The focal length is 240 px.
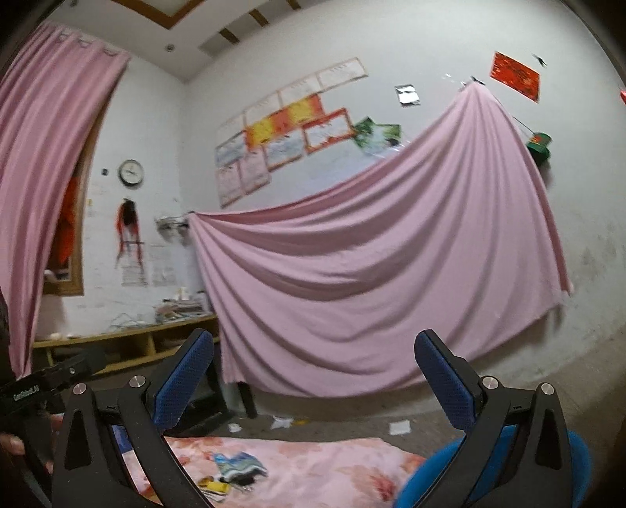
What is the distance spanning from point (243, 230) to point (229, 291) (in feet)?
1.108

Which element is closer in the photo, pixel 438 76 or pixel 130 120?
pixel 438 76

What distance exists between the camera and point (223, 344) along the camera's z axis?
1214 mm

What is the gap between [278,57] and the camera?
132.0cm

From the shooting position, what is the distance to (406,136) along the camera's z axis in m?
0.976

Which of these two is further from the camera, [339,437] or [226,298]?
[226,298]

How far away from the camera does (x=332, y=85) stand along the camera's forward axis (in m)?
1.141

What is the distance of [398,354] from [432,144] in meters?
0.926

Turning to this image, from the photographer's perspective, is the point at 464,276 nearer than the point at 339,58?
Yes

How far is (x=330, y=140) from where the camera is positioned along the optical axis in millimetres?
1141

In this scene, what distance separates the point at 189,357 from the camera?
87 millimetres

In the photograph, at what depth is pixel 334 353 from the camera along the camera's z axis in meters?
1.001

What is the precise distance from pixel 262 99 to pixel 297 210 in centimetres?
92.8

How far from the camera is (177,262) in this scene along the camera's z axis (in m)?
1.496

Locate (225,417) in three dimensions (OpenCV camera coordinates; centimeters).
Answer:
(-55.8, 103.6, 126.7)

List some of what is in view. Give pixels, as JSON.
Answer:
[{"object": "wrapper", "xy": [240, 465]}]

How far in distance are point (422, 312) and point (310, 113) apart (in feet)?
3.908

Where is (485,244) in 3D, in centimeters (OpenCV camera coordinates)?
(70.4, -6.3, 77.7)
